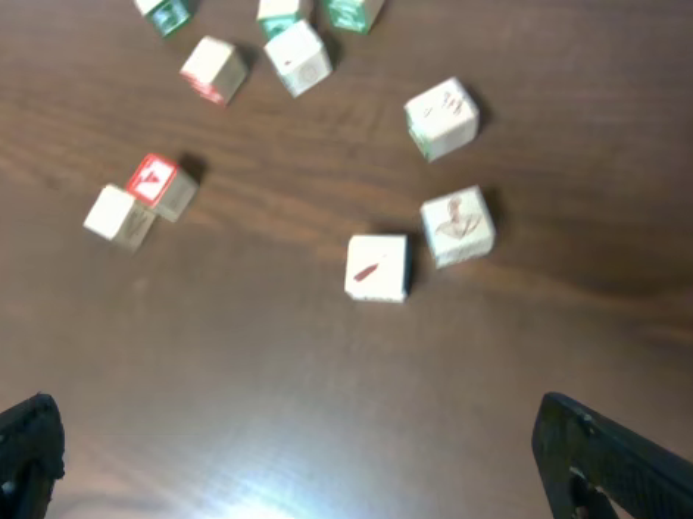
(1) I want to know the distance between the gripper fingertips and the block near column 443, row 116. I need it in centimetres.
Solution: 22.8 cm.
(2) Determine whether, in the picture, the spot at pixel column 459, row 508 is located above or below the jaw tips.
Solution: Below.
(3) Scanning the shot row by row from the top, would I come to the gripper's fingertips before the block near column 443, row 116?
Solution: No.
